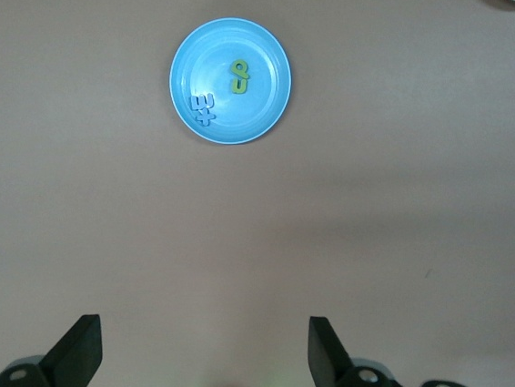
The true width of the blue plate at (230, 69) is twenty centimetres.
The blue plate at (230, 69) has a depth from the camera of fifty-nine centimetres.
